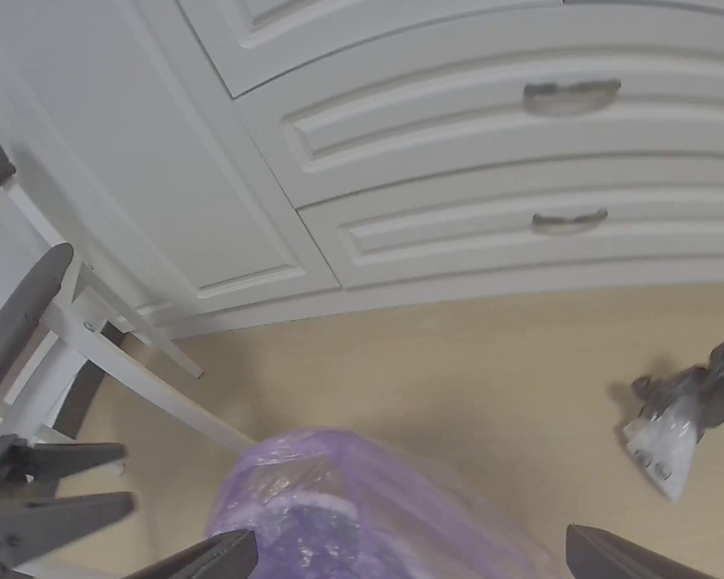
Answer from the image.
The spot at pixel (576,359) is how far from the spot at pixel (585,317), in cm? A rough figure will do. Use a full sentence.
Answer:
The vector from the spot at pixel (585,317) to the spot at pixel (576,359) has a length of 9 centimetres.
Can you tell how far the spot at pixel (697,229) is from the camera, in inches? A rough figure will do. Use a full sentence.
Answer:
Measured from the camera, the spot at pixel (697,229) is 15 inches away.
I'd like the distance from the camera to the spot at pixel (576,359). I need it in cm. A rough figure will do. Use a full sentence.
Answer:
The spot at pixel (576,359) appears at a camera distance of 45 centimetres.
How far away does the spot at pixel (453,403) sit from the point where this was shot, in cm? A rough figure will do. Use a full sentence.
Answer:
From the viewpoint of this photo, the spot at pixel (453,403) is 48 centimetres away.
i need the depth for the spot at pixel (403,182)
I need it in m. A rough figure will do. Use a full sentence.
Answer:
Looking through the camera, the spot at pixel (403,182) is about 0.47 metres away.
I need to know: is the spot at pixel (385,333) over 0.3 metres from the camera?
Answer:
Yep.
